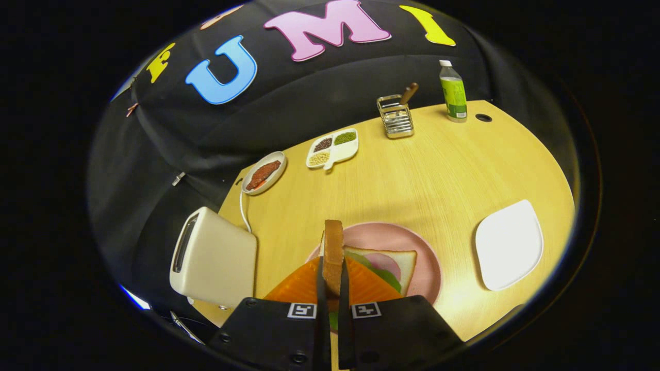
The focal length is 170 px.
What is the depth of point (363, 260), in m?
0.20
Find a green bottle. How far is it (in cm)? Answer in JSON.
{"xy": [455, 103], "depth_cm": 29.7}
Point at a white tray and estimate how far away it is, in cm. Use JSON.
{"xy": [342, 151], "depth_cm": 44.2}
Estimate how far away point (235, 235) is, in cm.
30.1
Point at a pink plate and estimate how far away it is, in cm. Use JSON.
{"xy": [374, 235], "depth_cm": 23.8}
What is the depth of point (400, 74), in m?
0.42
